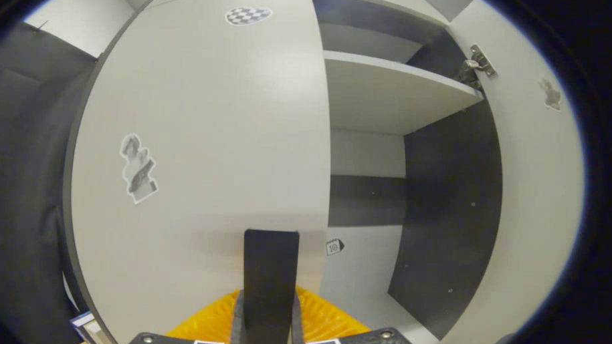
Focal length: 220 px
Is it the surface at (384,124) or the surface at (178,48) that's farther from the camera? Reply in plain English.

The surface at (384,124) is the more distant one.

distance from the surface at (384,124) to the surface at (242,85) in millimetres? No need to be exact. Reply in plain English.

The distance is about 319 mm.

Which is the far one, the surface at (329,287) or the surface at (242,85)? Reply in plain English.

I think the surface at (329,287).

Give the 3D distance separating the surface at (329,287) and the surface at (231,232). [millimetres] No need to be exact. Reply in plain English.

They're about 353 mm apart.

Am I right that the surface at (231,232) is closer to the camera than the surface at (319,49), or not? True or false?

True

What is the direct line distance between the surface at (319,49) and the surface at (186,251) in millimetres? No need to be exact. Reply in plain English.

roughly 215 mm

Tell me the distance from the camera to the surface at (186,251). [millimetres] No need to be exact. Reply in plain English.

About 123 mm.

